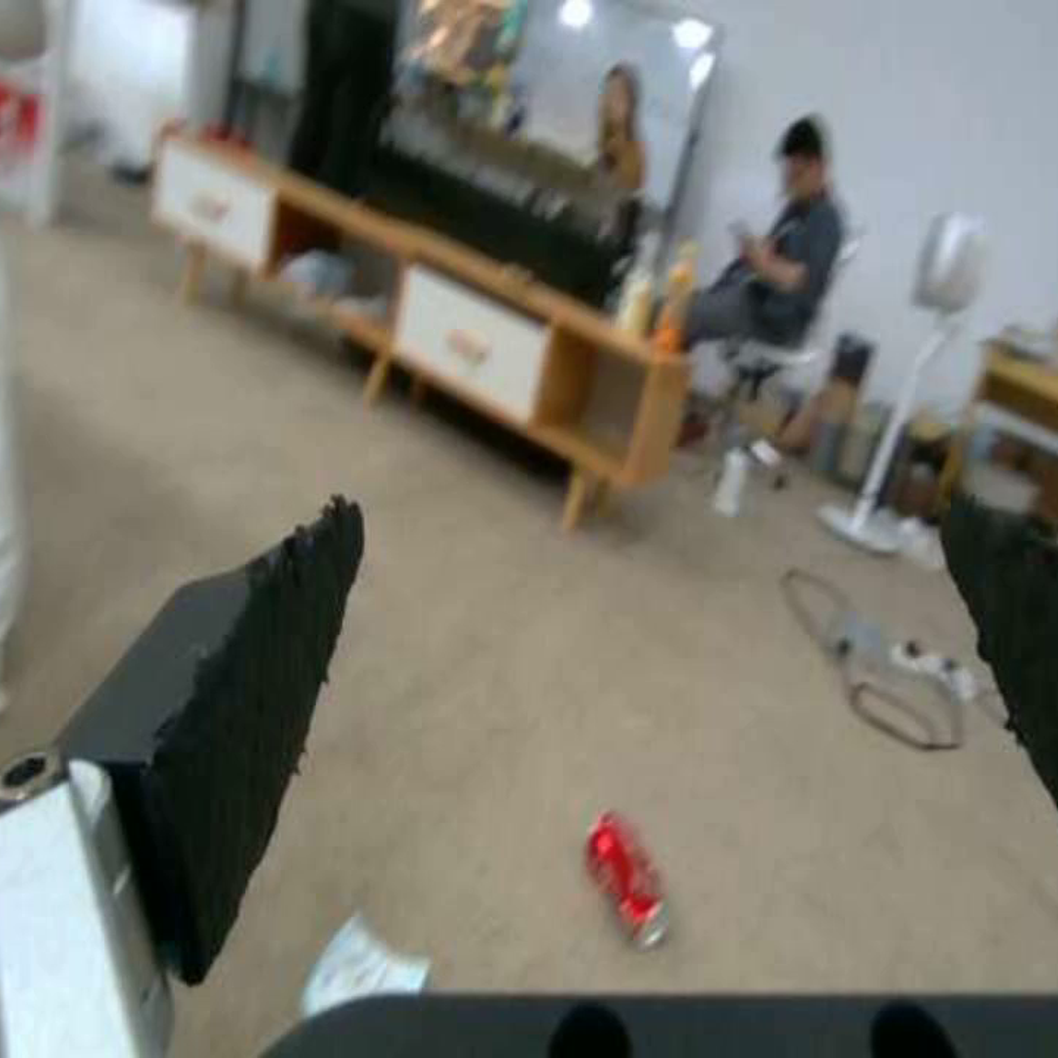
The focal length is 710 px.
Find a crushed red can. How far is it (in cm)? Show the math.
Location: (623, 877)
Edges: (605, 893), (652, 864)
Size in pixels = sqrt((652 - 605)^2 + (893 - 864)^2) = 55 px
Actual size ≈ 6.2 cm
Depth = focal length * actual size / size in pixels = 710 * 6.2 / 55 = 80.0 cm
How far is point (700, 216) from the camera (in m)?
4.586
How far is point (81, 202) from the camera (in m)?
2.837
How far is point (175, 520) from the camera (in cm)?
119.9
